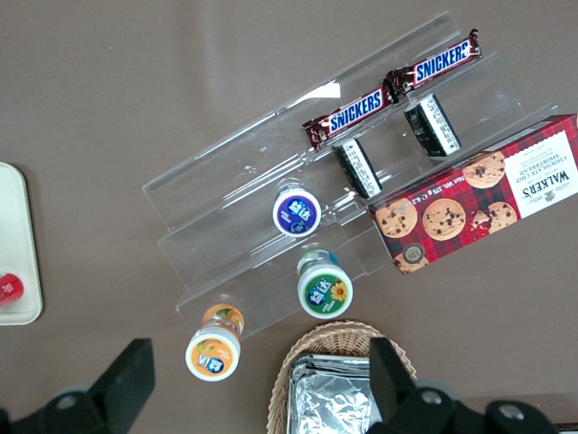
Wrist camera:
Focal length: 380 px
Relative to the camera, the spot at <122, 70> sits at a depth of 21 inches.
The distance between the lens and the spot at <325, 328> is 24 inches.
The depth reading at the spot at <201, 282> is 23 inches.
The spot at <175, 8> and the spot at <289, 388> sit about 23 inches from each other.
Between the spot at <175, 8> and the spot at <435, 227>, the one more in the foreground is the spot at <435, 227>.
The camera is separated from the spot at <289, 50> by 21 inches.
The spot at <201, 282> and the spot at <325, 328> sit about 8 inches from each other.
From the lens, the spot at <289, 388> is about 23 inches away.
